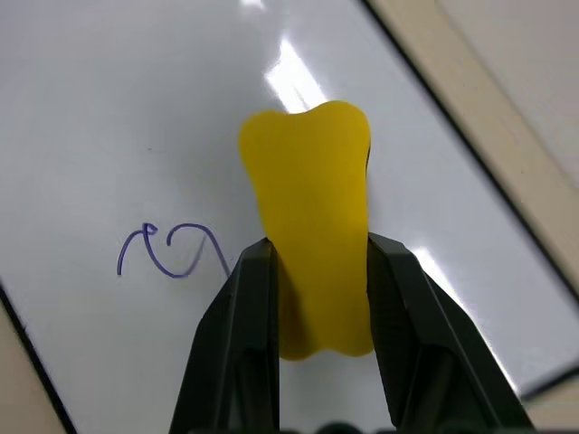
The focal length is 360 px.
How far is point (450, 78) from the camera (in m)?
0.132
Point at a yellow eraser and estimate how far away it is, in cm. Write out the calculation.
Position in the image: (308, 182)
Edges: (302, 112), (317, 352)
Apparent size = √((317 − 302)² + (352 − 112)²) = 240 px
Actual size ≈ 6.2 cm
Distance = focal length × actual size ÷ apparent size = 360 × 6.2 ÷ 240 = 9.3 cm
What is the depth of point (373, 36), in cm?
13.5
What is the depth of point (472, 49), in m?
0.132
